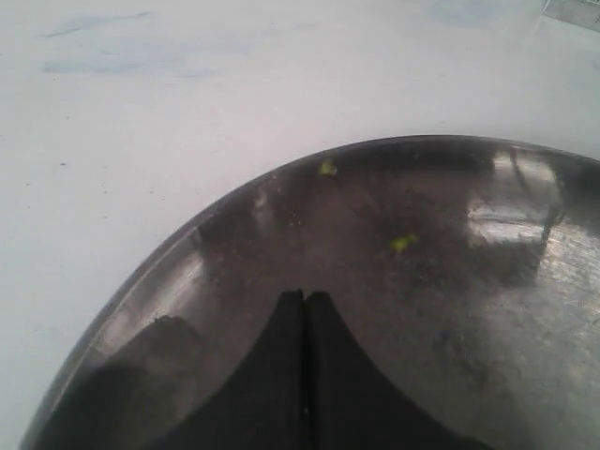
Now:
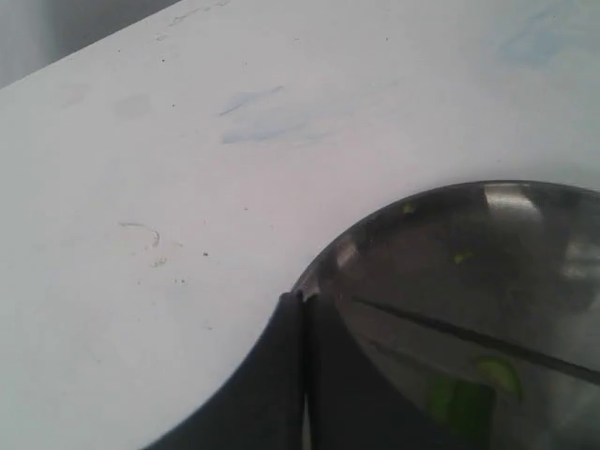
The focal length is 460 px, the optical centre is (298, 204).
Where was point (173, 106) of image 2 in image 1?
out of view
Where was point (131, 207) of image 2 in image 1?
out of view
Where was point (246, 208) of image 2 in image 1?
[65, 160]
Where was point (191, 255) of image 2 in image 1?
out of view
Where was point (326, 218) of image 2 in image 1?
[197, 178]
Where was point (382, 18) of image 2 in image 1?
out of view
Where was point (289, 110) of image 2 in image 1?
[153, 39]
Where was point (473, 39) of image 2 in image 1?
out of view
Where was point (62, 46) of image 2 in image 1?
out of view
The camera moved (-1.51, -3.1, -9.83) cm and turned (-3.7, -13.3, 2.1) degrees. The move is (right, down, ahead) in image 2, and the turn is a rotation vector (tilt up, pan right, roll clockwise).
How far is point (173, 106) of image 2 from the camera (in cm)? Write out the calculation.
Match in image 1: out of view, so can't triangulate
Depth ≈ 37.5 cm
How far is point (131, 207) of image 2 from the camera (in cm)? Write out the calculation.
Match in image 1: out of view, so can't triangulate
Depth ≈ 31.3 cm
